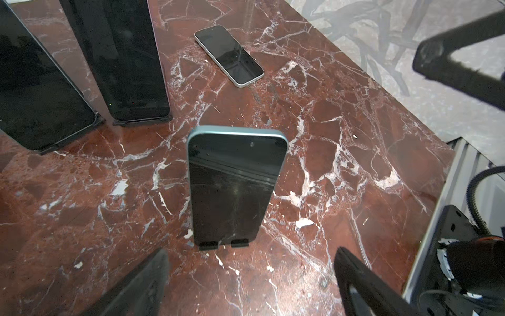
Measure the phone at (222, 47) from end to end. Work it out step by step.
Real span ≈ 15.1 cm
Opposite edges: (205, 28), (253, 82)
Span in pixels = √((253 − 205)² + (82 − 28)²) = 72 px
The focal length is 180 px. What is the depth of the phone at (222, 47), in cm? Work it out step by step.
Depth = focal length × real span / span in pixels = 180 × 15.1 / 72 = 37.8 cm
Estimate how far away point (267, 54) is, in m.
0.391
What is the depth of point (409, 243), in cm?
27.8
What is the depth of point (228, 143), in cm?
11.7
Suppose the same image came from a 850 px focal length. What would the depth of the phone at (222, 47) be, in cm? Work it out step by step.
Depth = focal length × real span / span in pixels = 850 × 15.1 / 72 = 178.3 cm
